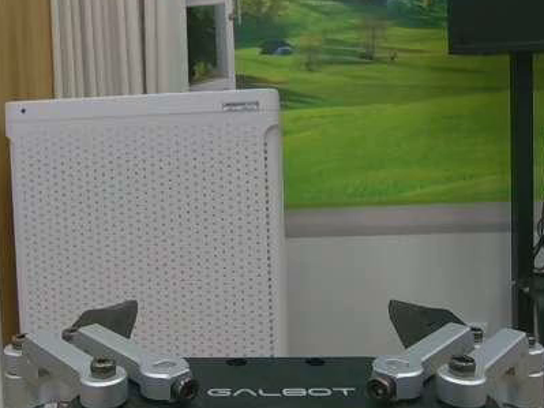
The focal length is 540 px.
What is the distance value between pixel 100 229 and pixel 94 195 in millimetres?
71

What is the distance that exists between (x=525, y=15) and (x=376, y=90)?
0.418 metres

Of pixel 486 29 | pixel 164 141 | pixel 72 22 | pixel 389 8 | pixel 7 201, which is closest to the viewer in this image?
pixel 164 141

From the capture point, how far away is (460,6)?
1241 millimetres

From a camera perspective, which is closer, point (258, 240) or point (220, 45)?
point (258, 240)

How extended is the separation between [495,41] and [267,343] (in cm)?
85.7

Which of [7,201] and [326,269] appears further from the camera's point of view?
[326,269]

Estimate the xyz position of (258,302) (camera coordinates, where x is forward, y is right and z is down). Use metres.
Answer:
(1.072, -0.029, 0.195)

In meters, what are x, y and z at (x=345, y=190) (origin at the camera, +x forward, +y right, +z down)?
(1.570, 0.211, -0.039)

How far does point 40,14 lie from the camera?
1.344 m

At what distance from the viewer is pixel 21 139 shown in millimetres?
1063

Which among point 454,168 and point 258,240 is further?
point 454,168

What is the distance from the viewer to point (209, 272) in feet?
3.519

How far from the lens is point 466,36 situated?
1.255 metres

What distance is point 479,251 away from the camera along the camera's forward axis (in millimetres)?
1566

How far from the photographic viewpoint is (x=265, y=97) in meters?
1.015

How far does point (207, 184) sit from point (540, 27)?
85.3 centimetres

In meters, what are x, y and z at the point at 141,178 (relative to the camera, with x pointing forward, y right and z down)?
(1.063, -0.264, -0.052)

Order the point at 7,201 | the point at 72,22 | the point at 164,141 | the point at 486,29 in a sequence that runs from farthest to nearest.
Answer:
1. the point at 72,22
2. the point at 486,29
3. the point at 7,201
4. the point at 164,141

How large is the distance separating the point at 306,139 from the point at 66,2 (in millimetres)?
764

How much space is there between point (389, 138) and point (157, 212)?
768 mm

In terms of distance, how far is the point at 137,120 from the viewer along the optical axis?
105.1 cm

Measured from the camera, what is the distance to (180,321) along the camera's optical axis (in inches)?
42.68
